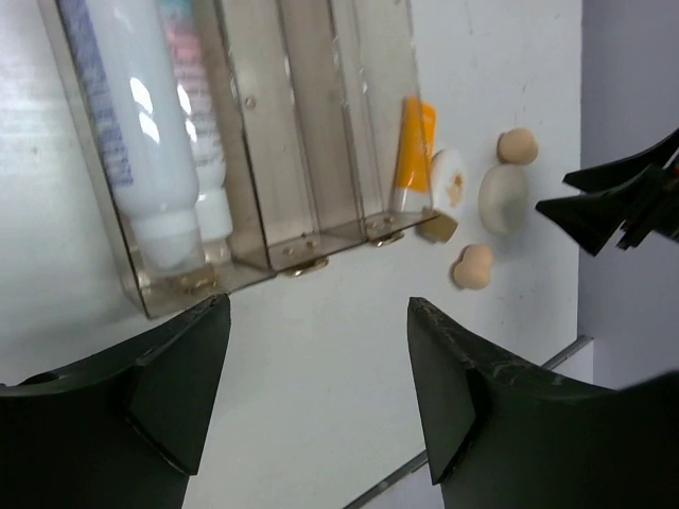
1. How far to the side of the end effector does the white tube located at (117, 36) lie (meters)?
Left by 0.093 m
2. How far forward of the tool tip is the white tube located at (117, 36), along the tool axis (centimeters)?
11.4 cm
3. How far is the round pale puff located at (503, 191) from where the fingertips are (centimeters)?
43.5 cm
